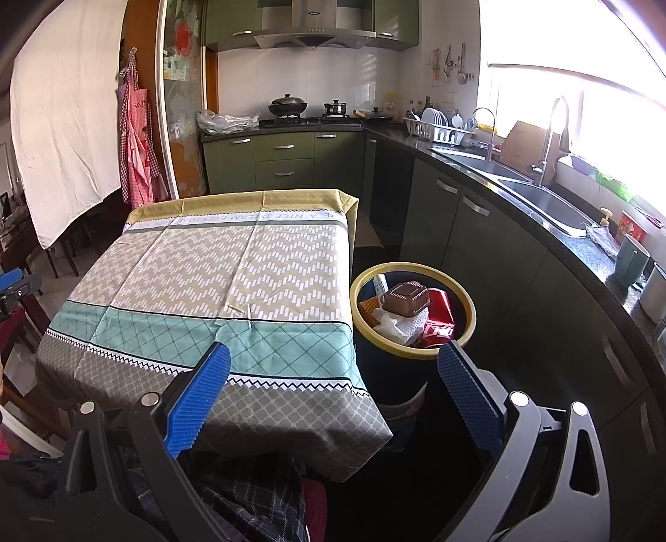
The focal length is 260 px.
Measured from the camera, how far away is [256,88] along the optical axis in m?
1.778

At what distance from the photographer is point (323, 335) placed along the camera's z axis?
1.025 feet

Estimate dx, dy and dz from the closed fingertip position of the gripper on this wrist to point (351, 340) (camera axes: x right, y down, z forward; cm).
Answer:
(2.5, 4.5, 18.9)

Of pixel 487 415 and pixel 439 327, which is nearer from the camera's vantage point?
pixel 487 415

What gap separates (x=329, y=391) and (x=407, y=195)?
1.131 metres

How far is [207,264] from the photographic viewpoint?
0.427 meters

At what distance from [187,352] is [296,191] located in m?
0.483

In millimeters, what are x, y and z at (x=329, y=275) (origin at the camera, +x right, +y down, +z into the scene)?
(-2, -1, 406)

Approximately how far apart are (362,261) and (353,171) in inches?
31.56

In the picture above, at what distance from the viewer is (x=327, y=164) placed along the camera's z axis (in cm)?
185.3

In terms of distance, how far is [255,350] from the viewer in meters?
0.292

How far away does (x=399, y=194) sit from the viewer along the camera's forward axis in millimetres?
1277

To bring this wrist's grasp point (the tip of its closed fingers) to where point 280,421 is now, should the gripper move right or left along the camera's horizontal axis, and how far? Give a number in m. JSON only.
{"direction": "left", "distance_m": 0.051}

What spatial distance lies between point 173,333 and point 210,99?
89.90 inches

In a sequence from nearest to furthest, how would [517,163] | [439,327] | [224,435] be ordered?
[224,435] < [439,327] < [517,163]

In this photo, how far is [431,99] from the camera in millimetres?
1528

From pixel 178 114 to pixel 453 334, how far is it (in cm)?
182.0

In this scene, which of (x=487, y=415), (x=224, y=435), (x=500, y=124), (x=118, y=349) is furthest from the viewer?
(x=500, y=124)

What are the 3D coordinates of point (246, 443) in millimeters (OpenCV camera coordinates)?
(-91, 181, 224)

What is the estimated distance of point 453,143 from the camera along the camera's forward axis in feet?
4.092

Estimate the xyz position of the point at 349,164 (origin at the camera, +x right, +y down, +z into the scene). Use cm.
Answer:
(14.4, -86.5, 187.1)

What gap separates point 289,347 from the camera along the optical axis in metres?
0.296

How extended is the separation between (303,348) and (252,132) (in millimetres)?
1847

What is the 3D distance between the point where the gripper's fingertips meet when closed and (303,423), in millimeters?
146

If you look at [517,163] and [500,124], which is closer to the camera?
[517,163]

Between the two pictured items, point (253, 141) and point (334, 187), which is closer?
point (253, 141)

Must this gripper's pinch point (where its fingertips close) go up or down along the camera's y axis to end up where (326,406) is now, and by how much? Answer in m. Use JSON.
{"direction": "down", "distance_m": 0.096}
